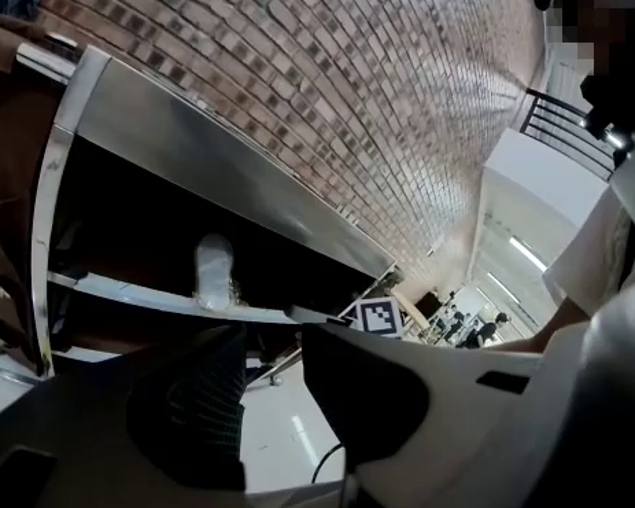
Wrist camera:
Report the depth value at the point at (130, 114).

Looking through the camera, the point at (130, 114) is about 4.2 in away.

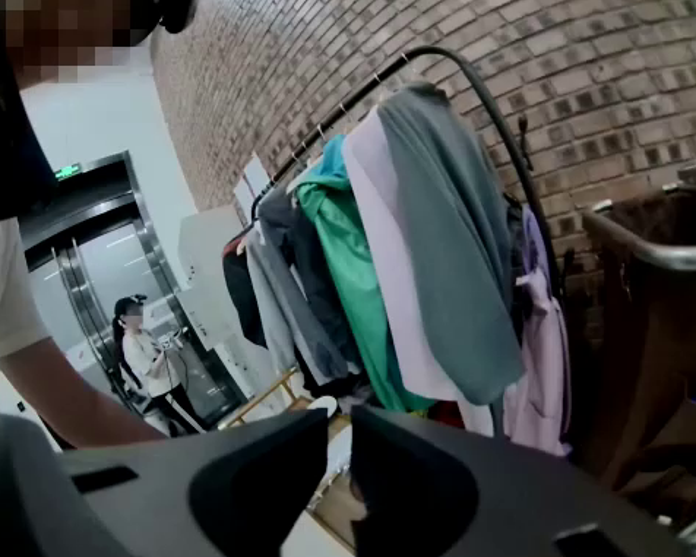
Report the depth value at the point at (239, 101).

Looking through the camera, the point at (239, 101) is about 42.4 in away.

